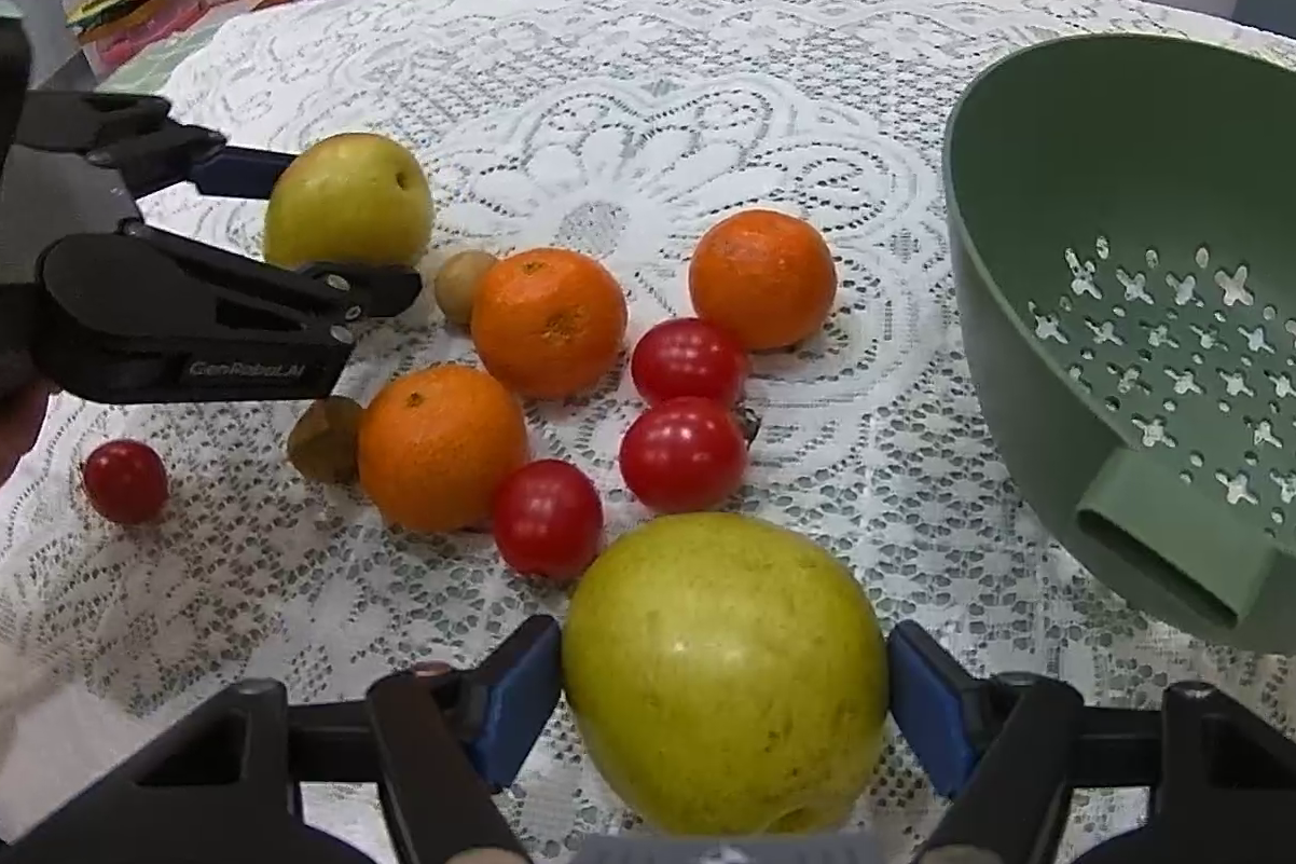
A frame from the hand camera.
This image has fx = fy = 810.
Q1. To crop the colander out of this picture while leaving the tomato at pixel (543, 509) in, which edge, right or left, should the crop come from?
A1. Right

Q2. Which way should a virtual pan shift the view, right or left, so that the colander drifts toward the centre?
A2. Right

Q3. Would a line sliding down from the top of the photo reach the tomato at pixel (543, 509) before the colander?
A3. No

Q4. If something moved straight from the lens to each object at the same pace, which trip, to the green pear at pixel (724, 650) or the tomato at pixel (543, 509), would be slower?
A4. The tomato

